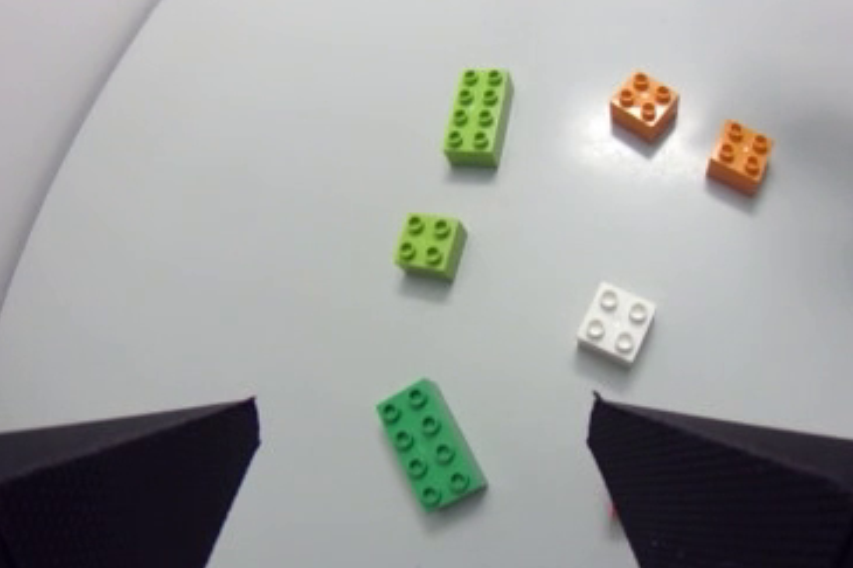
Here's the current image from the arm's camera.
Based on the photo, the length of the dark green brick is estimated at 6.3 centimetres.
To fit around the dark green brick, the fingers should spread 3.6 centimetres.
